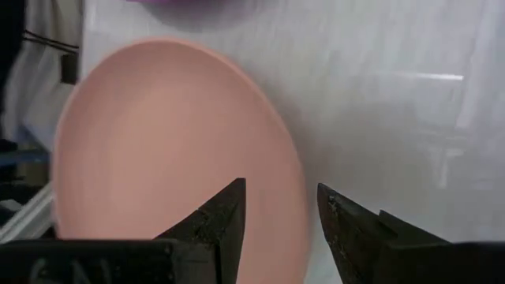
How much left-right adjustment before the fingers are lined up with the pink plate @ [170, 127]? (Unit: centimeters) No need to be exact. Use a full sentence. The left-right offset of the pink plate with respect to the end effector is 6 cm left.
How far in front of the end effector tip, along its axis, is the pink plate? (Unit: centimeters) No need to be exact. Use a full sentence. For the fingertips to be even with the pink plate, the arm must advance 6 cm.
